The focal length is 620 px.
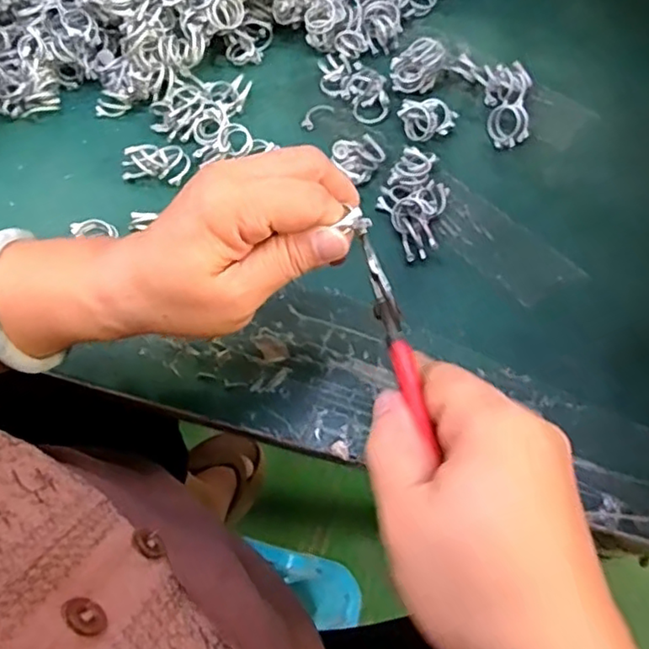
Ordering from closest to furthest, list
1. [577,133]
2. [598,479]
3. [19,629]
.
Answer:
[19,629] < [598,479] < [577,133]

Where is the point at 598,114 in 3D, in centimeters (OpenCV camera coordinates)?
(19.1, -14.8, 43.6)

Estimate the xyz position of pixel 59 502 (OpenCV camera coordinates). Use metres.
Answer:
(-0.094, 0.062, 0.218)

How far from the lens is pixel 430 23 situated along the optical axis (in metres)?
0.472

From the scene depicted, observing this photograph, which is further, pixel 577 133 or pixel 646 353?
pixel 577 133

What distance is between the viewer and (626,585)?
3.028ft

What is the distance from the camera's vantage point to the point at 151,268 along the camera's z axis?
0.812 ft

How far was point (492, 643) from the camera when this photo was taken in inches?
7.11

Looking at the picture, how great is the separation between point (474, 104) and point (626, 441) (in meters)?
0.244

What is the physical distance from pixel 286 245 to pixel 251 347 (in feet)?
0.380

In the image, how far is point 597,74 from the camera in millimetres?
451

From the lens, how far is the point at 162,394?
0.348 meters

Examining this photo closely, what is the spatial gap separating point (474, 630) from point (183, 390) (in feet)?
0.691

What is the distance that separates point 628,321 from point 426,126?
6.93 inches

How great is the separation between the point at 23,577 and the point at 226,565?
0.535ft

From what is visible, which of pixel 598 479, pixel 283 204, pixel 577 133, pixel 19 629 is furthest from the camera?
pixel 577 133

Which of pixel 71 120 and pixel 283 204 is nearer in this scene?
pixel 283 204

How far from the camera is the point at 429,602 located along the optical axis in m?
0.193

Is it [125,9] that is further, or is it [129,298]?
[125,9]

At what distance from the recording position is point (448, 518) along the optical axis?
193 mm

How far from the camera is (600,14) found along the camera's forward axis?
473 mm

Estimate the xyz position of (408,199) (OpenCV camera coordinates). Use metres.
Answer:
(0.052, -0.079, 0.384)

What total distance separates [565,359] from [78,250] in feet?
0.854
